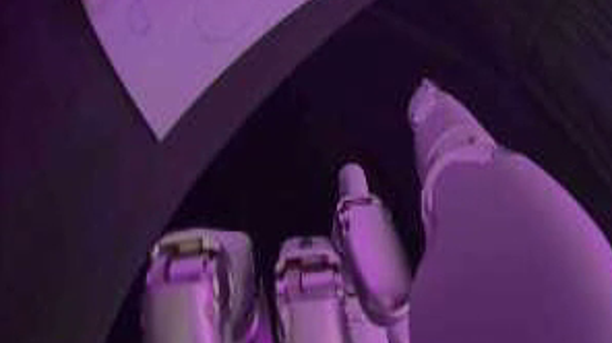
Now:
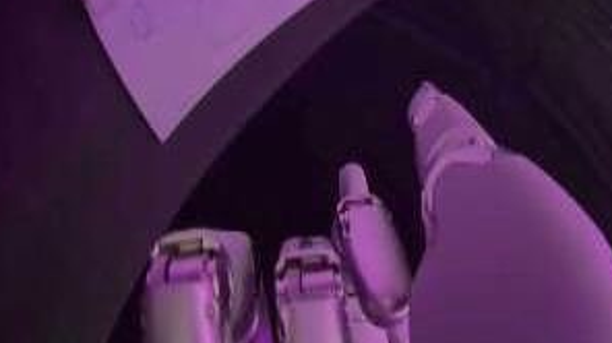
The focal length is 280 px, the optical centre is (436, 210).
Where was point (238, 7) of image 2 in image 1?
[237, 4]
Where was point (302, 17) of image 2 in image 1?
[301, 15]
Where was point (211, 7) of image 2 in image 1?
[210, 3]
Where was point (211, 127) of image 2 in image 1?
[210, 124]
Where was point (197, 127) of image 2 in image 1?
[195, 124]
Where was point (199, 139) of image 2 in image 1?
[197, 137]
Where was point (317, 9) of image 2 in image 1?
[316, 7]
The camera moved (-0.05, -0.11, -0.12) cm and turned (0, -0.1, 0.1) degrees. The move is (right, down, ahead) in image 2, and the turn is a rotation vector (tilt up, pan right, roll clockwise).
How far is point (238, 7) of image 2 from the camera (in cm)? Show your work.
In image 1: (237, 4)
Lens distortion: too large to triangulate
Estimated depth ≈ 16.2 cm
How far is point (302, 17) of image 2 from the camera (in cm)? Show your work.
In image 1: (301, 15)
Lens distortion: too large to triangulate
Estimated depth ≈ 25.4 cm
